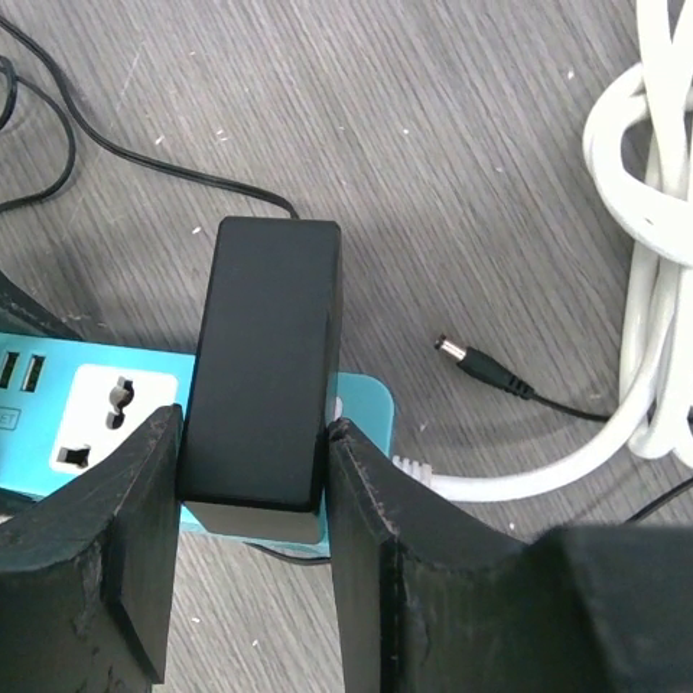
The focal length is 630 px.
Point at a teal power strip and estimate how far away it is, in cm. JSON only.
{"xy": [0, 396], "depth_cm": 19.3}
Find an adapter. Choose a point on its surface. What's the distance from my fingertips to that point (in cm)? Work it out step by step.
Where the fingertips would meet: pixel (253, 430), depth ≈ 14.9 cm
Adapter: pixel (254, 454), depth ≈ 12.8 cm
Ahead = object depth - fingertip depth = 12.8 - 14.9 = -2.1 cm
Right of the fingertips ≈ 0.1 cm
Down from the fingertips ≈ 0.2 cm
Distance = √(ahead² + right² + down²) = √((-2.1)² + 0.1² + 0.2²) = 2.1 cm
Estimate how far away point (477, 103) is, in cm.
20.1
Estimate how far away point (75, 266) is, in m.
0.230
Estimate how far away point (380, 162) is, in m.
0.208
